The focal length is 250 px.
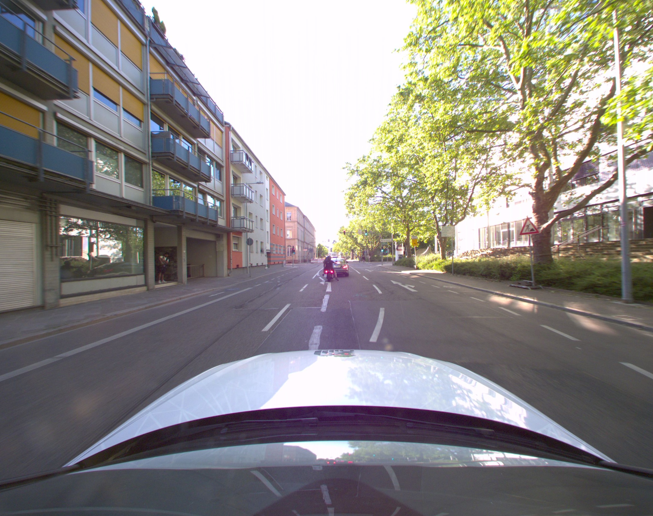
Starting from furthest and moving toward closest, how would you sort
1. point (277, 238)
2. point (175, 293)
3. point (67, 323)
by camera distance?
point (277, 238), point (175, 293), point (67, 323)

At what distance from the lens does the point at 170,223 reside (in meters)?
13.3

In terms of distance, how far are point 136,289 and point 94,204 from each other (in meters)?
3.83

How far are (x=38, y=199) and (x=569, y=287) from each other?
17916 millimetres

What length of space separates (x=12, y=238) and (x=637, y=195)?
32.9m

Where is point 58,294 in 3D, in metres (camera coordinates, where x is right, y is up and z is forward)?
(-8.50, -1.13, 7.96)

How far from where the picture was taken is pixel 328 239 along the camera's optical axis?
206 ft

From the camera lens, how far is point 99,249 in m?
9.45

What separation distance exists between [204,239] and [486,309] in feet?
57.3

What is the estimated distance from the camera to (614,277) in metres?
7.75

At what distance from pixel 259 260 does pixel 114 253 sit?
58.7 feet

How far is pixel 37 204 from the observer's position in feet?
24.2

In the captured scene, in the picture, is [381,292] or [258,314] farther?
[381,292]

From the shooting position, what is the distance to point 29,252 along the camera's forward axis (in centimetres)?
733

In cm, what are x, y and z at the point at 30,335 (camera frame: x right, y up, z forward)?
(-634, -164, 539)

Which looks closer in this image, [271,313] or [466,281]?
[271,313]

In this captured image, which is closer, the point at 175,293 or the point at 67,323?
the point at 67,323

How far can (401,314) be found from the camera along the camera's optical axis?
6.39 metres

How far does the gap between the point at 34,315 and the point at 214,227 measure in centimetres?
982

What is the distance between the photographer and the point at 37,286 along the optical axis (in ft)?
24.5

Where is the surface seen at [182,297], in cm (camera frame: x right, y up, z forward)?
(-598, -161, 1030)

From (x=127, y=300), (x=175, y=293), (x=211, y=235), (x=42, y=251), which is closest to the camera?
(x=42, y=251)

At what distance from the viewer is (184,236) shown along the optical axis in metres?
14.6
